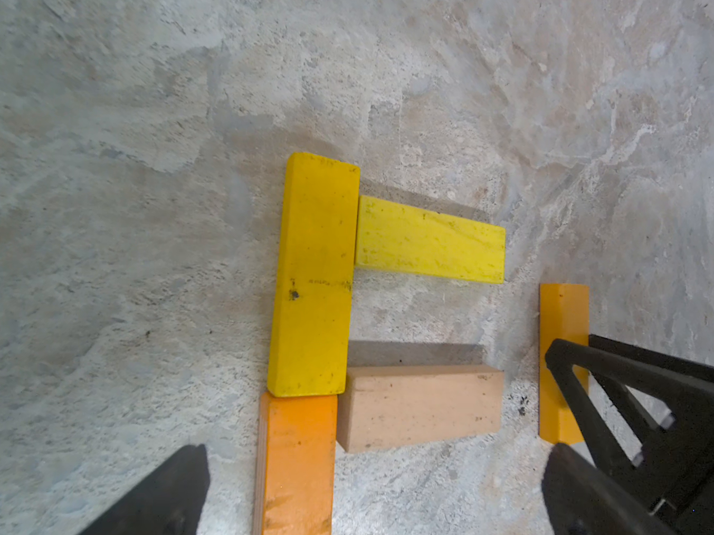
| true width of the yellow side bar near column 415, row 240 (centimeters) | 2.7 |
| the orange block near column 296, row 454-the yellow side bar near column 415, row 240 closer to camera | orange block |
| point-to-point distance the yellow side bar near column 415, row 240–the orange block near column 296, row 454 (centimeters) | 9.4 |
